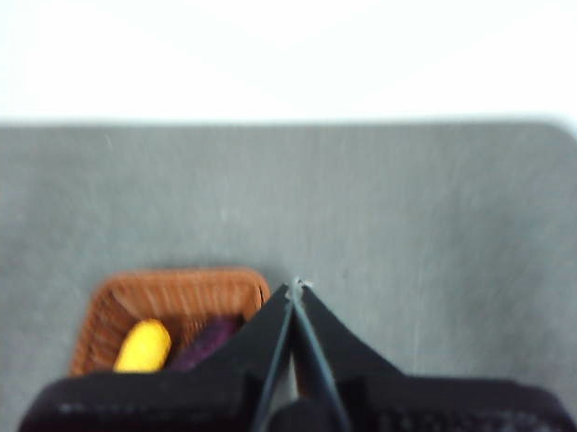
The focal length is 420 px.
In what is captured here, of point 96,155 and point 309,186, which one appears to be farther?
point 96,155

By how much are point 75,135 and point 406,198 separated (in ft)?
1.717

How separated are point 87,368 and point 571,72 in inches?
27.81

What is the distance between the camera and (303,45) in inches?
21.98

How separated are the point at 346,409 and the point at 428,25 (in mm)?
561

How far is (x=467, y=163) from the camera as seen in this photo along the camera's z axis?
622 mm

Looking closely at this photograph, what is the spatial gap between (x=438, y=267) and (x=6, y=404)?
1.684 ft

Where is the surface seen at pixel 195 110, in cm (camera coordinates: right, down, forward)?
(-14.7, -16.8, 66.8)

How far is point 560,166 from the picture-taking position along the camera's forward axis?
0.612 meters

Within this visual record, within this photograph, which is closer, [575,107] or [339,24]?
[339,24]

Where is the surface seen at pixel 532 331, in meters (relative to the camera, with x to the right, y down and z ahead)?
(0.277, 0.132, 0.475)

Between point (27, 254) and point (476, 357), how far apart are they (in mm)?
565

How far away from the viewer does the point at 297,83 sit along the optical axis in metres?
0.613

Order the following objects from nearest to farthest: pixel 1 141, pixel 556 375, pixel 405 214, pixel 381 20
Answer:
pixel 556 375 → pixel 381 20 → pixel 405 214 → pixel 1 141

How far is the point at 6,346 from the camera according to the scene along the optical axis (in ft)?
1.606

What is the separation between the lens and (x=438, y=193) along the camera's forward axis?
0.593 meters

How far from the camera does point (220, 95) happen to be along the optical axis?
63.9 centimetres

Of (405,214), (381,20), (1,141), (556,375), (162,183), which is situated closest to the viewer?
(556,375)

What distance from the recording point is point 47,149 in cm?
66.4

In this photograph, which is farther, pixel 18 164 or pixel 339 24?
pixel 18 164

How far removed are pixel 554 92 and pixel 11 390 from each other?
795 millimetres

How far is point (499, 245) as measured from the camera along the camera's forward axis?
0.541 meters

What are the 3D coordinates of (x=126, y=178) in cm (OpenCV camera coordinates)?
(-23.9, -5.6, 62.7)
